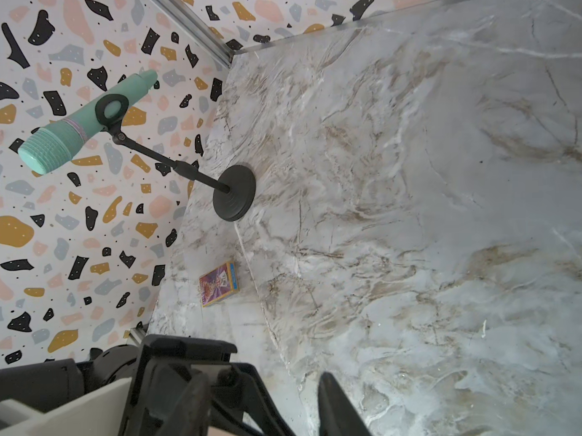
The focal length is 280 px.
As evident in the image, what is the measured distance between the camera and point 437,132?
407 mm

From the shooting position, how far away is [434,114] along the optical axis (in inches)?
16.32

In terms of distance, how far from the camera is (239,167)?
59.3cm

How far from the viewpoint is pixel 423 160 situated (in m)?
0.41

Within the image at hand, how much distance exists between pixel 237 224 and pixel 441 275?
36.8 cm

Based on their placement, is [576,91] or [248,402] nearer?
[248,402]

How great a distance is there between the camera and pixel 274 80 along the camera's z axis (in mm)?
621

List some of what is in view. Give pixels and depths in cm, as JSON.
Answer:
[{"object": "small card box", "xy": [219, 283], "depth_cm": 54.0}]

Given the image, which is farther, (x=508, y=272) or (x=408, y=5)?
(x=408, y=5)

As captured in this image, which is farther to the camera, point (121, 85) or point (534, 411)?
point (121, 85)

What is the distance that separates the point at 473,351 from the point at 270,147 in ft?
1.44

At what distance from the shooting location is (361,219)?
434mm

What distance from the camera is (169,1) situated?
0.62 m

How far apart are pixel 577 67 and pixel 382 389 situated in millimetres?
405

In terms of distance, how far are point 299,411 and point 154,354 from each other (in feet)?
1.12

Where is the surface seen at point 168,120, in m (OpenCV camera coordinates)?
(-0.311, -0.229, 0.689)

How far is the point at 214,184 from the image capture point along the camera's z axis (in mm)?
549

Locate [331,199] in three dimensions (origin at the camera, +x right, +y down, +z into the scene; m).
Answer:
(0.063, -0.027, 0.470)
